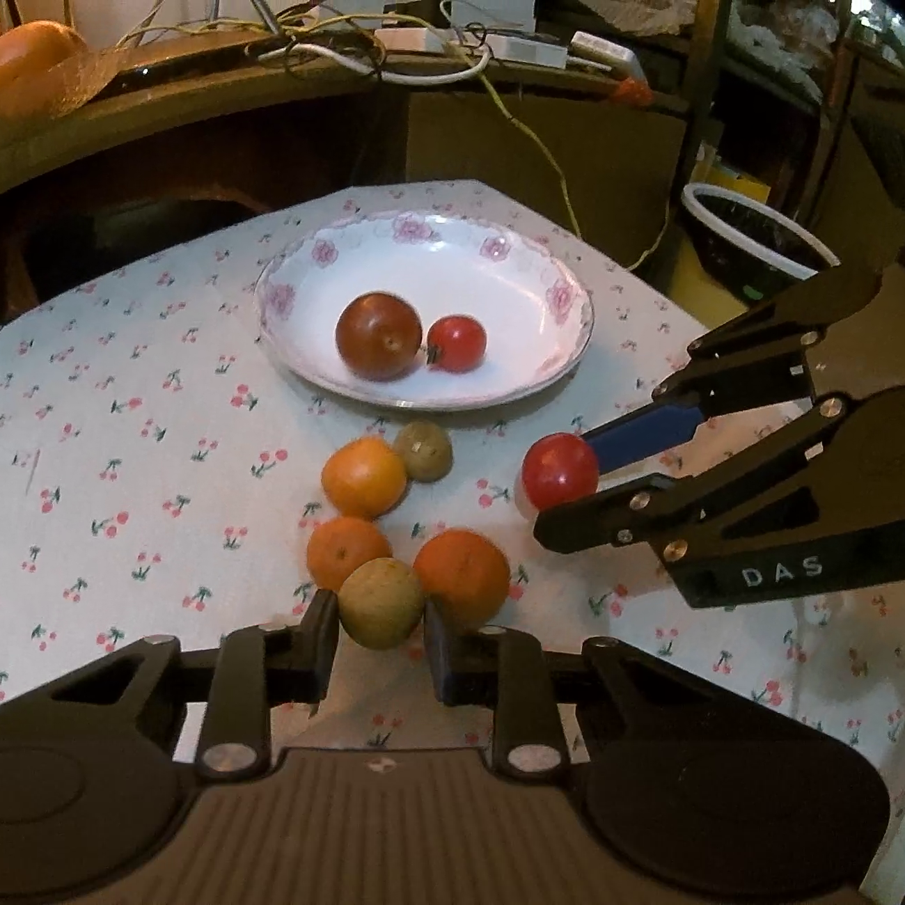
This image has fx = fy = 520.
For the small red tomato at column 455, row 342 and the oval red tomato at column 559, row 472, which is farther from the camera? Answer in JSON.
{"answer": "small red tomato"}
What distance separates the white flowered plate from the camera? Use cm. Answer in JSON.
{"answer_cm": 31}
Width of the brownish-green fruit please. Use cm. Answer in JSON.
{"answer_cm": 2}
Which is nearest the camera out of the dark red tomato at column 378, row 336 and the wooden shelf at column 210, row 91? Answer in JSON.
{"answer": "dark red tomato"}
